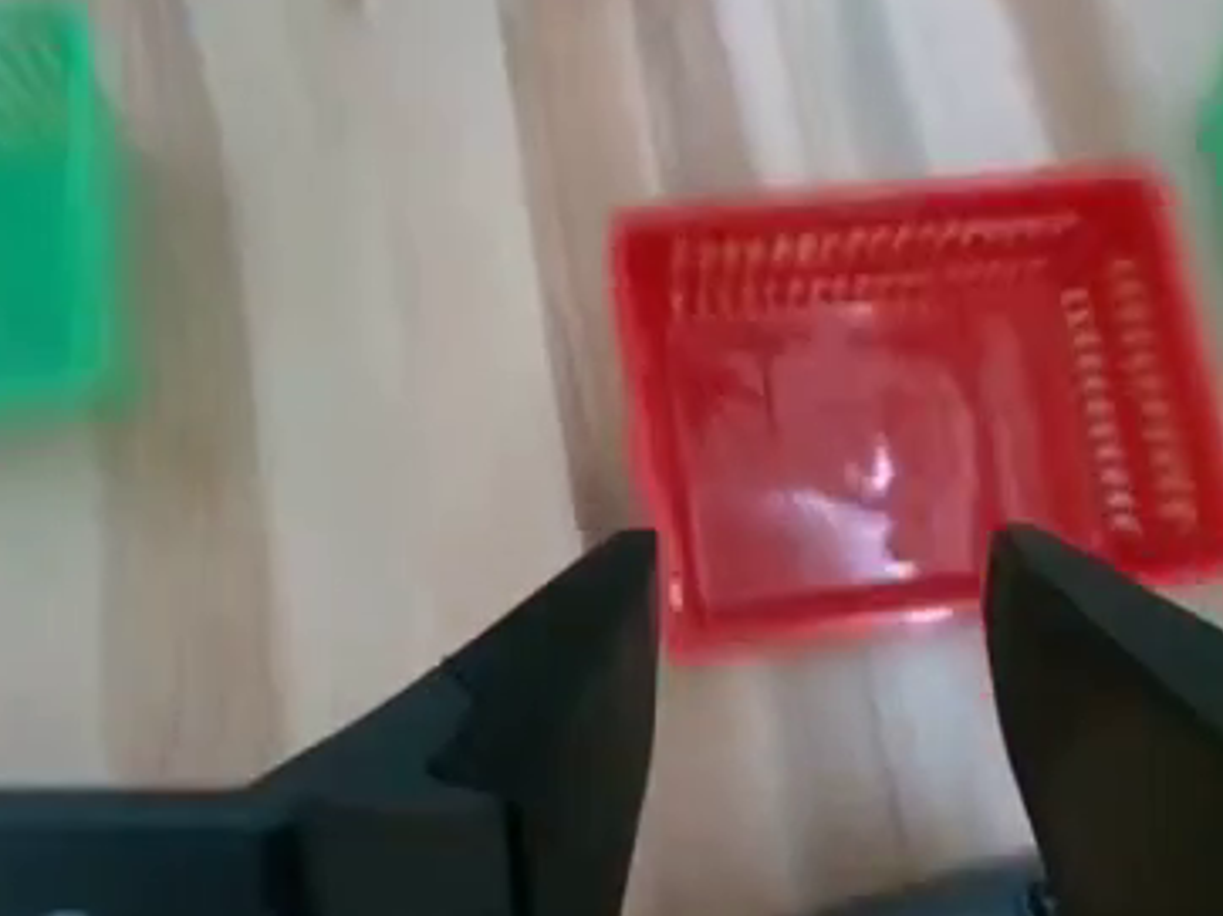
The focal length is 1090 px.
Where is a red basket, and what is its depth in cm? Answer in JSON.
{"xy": [930, 400], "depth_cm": 34.9}
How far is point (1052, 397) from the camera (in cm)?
34.5
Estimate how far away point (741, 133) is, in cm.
38.0
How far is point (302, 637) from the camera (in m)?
0.31
